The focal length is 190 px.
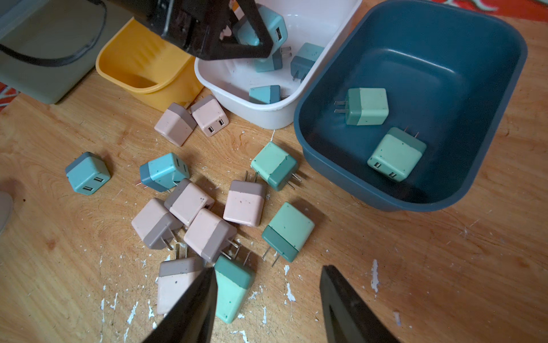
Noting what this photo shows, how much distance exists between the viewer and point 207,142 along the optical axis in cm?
29.4

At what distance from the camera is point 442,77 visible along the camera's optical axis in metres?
0.268

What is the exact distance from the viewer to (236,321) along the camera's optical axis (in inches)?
7.97

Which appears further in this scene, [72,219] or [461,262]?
[72,219]

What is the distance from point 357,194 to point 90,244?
0.347 meters

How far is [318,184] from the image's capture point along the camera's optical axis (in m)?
0.243

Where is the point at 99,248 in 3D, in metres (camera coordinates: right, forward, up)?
(-0.225, 0.257, -0.102)

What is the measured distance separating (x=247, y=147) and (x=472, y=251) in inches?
10.78

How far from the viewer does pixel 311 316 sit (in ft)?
0.638

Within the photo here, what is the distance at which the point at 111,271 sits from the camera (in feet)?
0.796

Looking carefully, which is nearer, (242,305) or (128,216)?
(242,305)

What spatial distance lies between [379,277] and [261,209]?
140mm

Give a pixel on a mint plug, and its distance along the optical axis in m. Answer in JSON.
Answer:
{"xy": [234, 287], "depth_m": 0.190}

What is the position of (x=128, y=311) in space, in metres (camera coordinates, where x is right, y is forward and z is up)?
(-0.161, 0.222, -0.156)

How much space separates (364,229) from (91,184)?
37.5 cm

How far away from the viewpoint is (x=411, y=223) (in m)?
0.211

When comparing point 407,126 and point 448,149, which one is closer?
point 448,149

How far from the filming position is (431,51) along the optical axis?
0.268 metres
